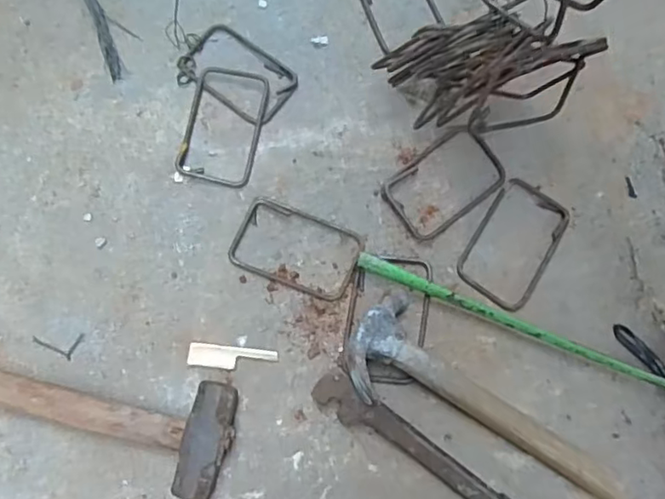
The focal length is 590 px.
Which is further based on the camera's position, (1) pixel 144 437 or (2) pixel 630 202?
(2) pixel 630 202

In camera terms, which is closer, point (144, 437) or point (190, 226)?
point (144, 437)

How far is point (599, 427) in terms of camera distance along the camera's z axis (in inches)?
20.82

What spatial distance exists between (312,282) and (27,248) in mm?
278

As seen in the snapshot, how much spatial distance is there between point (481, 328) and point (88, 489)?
0.38m

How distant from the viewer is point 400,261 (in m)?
0.56

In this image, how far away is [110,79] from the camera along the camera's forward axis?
59.9cm

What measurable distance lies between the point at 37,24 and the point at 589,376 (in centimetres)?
65.4

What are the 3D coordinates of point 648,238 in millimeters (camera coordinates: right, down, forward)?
(295, -11, 565)

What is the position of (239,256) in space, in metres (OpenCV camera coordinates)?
(-0.089, 0.007, 0.556)

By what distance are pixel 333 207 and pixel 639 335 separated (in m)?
0.30

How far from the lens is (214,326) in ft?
1.77

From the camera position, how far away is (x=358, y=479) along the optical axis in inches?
20.02

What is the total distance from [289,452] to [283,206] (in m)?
0.23

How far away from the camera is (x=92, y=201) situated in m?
0.57

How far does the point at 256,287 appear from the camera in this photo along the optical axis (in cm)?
55.2

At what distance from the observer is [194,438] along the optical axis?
0.48m

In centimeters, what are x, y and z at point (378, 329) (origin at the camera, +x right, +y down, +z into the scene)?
(3.9, 6.8, 50.8)

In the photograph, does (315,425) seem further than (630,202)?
No

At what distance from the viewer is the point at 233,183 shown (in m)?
0.57

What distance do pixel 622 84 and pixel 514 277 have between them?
9.54 inches
